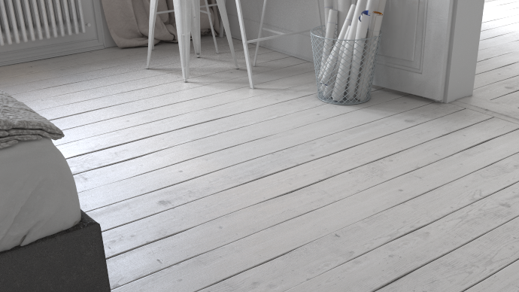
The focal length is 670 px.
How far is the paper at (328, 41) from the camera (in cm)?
359.1
